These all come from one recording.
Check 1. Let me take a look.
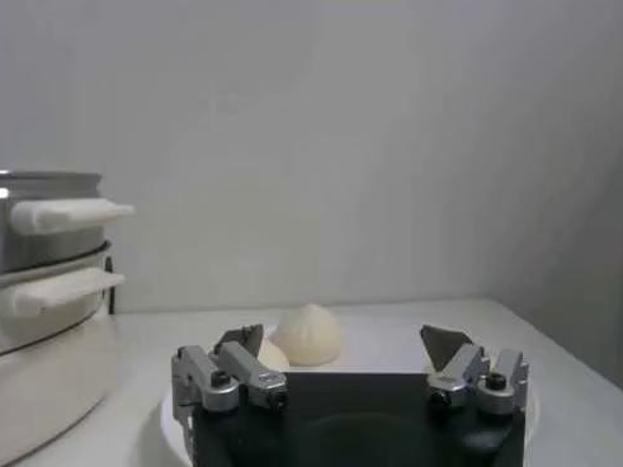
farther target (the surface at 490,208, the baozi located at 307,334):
The surface at 490,208
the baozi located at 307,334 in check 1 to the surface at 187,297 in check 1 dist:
30.3 cm
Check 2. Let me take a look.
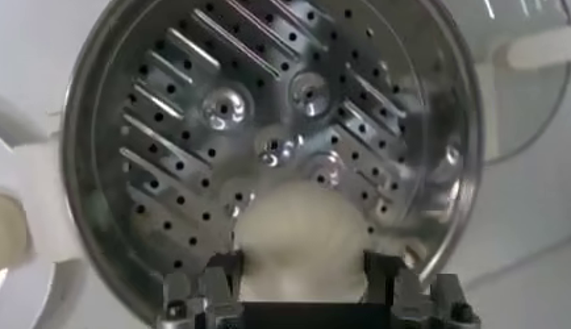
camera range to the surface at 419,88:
38.8 cm
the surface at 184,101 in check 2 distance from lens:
33.8 cm
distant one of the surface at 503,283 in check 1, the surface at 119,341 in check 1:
The surface at 503,283 in check 1
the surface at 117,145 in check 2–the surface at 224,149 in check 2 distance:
8.1 cm
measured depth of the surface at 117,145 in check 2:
32.9 cm
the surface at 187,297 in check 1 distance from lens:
68.1 cm
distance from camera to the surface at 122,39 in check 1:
61.6 cm
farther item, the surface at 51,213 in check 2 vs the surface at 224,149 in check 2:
The surface at 224,149 in check 2
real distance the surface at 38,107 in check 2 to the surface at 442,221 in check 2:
40.3 cm
